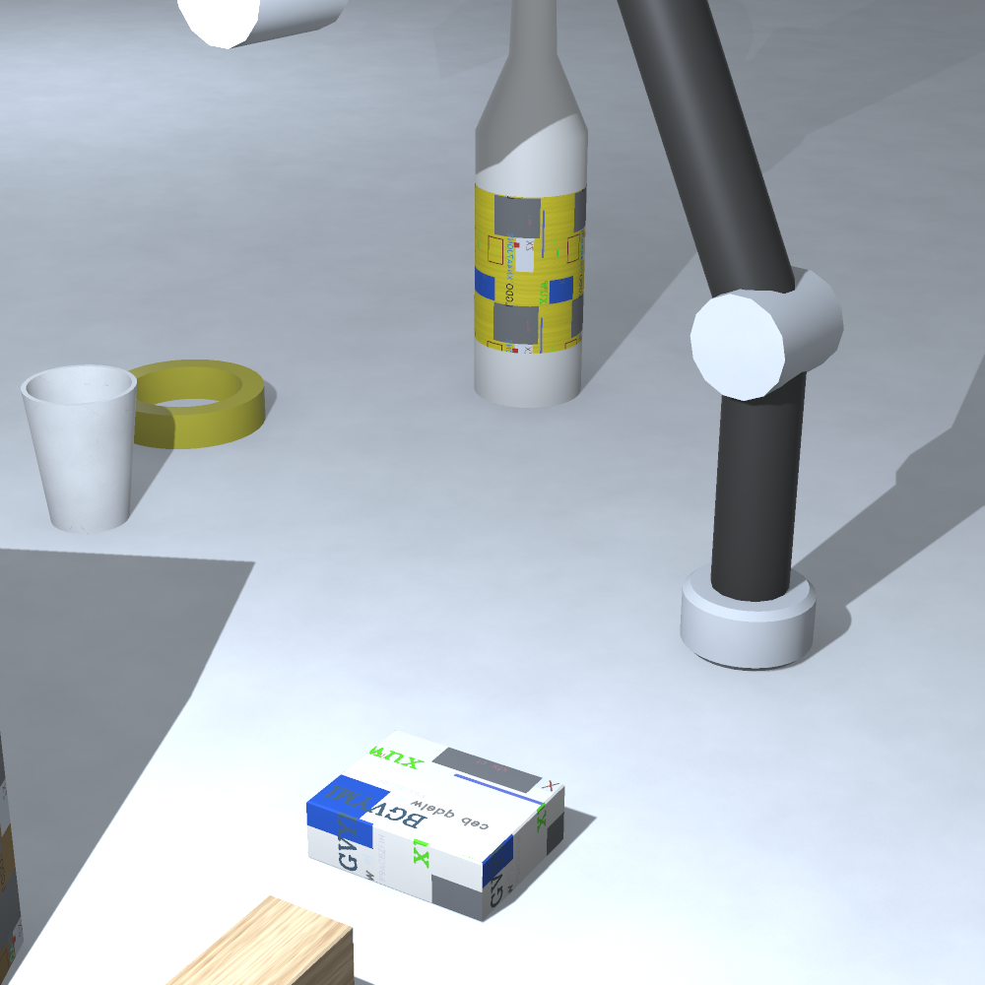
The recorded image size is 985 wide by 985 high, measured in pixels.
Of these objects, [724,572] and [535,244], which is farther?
[535,244]

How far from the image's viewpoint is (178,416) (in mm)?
1256

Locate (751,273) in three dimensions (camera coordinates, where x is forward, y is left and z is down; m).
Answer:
(0.935, -0.126, -0.106)

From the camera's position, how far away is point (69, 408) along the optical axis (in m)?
1.104

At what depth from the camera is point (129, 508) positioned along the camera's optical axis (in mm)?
1166

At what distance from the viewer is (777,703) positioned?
972 mm

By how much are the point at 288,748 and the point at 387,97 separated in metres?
1.411

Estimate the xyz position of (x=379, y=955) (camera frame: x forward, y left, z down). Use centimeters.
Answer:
(78.5, 4.6, 18.9)

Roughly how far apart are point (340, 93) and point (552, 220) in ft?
3.322

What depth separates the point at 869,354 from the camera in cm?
144.3

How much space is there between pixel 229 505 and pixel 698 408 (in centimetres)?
34.9

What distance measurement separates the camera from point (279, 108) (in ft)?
7.080

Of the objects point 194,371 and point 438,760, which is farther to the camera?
point 194,371

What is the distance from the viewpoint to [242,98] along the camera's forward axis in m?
2.201

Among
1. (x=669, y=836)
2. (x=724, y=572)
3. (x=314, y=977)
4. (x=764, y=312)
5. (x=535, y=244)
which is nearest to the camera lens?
(x=314, y=977)

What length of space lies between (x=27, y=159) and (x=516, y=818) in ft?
4.302

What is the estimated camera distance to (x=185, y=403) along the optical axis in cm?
134.0
